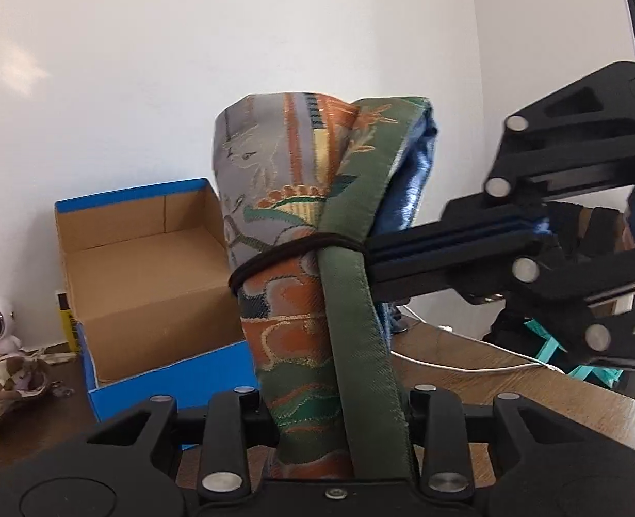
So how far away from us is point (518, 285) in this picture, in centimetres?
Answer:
It's about 9.6 cm away.
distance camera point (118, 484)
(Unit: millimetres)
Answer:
Close to 53 mm.
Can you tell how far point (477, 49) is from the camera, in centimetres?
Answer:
Somewhere near 114.3 cm.
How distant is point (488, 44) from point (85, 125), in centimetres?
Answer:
~127.7 cm
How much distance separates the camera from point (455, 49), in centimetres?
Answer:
Estimated at 106.8 cm.
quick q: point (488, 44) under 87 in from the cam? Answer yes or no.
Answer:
yes
